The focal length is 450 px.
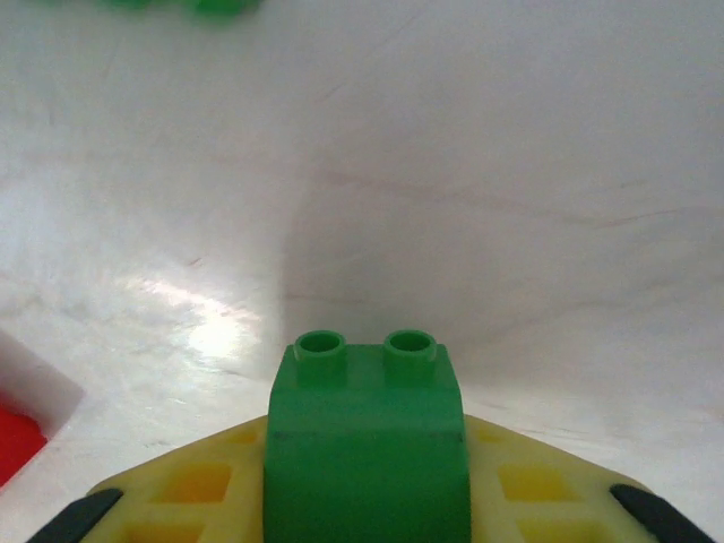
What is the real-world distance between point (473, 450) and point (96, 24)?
4.26 inches

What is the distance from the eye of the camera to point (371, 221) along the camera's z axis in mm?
98

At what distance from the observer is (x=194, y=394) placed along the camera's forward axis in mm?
114

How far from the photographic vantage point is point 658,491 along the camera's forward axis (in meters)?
0.12

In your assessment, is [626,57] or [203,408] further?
[203,408]

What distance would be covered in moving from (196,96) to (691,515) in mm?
162

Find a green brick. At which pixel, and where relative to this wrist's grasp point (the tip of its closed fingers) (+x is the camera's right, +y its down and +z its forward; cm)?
(368, 434), offset (0.0, -1.0, -2.4)

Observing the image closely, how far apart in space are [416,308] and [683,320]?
0.06m

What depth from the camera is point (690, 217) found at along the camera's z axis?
9.4cm

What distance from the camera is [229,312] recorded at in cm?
10.6

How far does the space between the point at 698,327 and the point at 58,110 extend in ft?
0.49

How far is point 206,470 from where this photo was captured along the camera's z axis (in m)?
0.07

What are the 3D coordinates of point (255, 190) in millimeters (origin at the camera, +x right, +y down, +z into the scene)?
(-22, -18, 97)

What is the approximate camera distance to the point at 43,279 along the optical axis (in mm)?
106

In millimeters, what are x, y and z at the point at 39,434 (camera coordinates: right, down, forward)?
(-83, 42, 115)

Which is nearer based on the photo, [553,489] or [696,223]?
[553,489]

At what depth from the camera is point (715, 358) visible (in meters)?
0.10

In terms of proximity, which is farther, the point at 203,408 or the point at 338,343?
the point at 203,408
